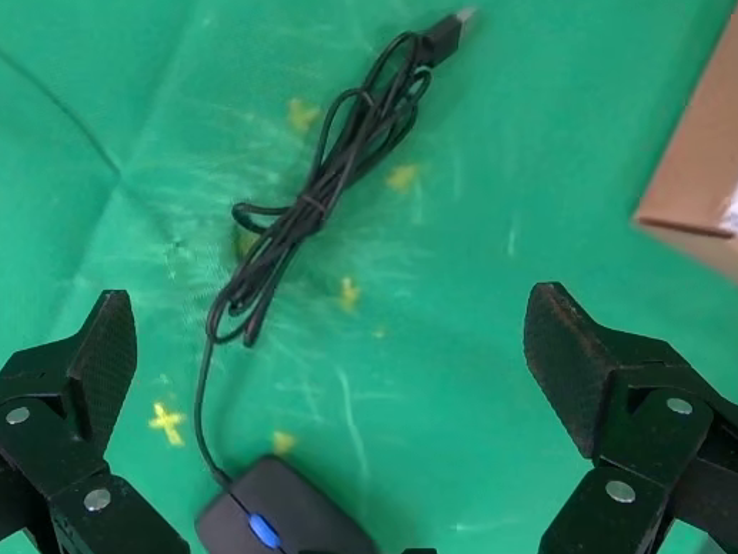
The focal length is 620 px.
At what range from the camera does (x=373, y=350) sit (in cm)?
30.7

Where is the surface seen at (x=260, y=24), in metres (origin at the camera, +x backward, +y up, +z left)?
(-0.248, 0.102, 0.044)

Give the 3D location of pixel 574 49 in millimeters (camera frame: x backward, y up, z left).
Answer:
(-315, 110, -98)

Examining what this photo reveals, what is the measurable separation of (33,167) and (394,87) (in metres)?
0.151

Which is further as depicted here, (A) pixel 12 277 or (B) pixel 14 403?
(A) pixel 12 277

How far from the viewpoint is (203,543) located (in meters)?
0.289

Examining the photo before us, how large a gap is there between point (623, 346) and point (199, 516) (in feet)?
0.757

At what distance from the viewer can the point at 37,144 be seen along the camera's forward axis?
223 mm

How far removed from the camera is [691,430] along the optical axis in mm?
99

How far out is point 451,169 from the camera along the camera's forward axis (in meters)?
0.301

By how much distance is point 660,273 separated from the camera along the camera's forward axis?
1.224 feet

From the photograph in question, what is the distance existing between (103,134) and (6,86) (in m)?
0.038

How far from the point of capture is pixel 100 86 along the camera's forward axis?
22.8 cm

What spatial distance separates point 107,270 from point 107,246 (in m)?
0.010

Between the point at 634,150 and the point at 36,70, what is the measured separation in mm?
291

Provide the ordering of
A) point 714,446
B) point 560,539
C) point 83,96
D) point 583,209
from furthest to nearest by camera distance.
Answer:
1. point 583,209
2. point 83,96
3. point 714,446
4. point 560,539

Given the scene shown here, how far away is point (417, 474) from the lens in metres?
0.338

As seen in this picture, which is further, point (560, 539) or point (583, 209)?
point (583, 209)

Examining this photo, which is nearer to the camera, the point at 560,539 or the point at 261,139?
the point at 560,539

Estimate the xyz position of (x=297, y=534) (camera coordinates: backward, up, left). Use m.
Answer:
(-0.299, -0.125, 0.035)

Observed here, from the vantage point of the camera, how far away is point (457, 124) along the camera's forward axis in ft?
0.974

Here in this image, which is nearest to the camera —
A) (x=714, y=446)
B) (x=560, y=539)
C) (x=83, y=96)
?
(x=560, y=539)

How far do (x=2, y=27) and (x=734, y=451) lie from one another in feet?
0.809
